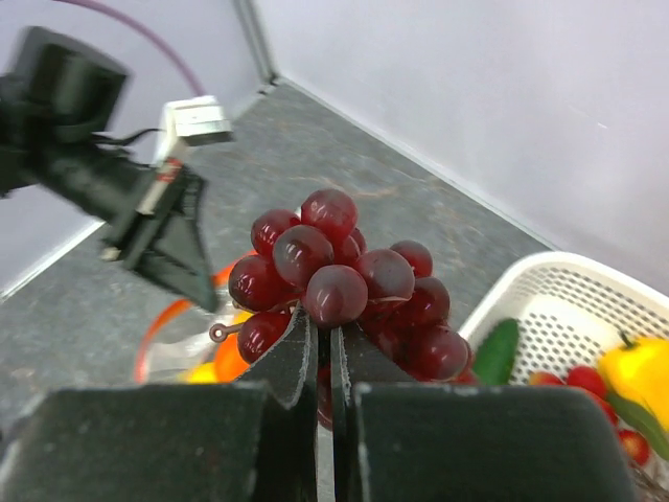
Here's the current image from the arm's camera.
Between the spot at (497, 266) and the spot at (556, 127), which is nearer the lens? Reply in plain English.
The spot at (556, 127) sits closer.
Between the spot at (178, 267) and the spot at (585, 134), which is nearer the lens? Reply in plain English.
The spot at (178, 267) sits closer.
Between the spot at (116, 28) and the spot at (666, 322), which is nearer the lens? Reply in plain English.
The spot at (666, 322) sits closer.
What's the range from the camera to the spot at (422, 258)? Roughly is fine. Reply in plain English.
The spot at (422, 258) sits about 16 cm away.
What is the distance between the spot at (422, 258) and the spot at (116, 28), measured point to point? Roughly is fine. Reply in plain English.
About 67 cm.
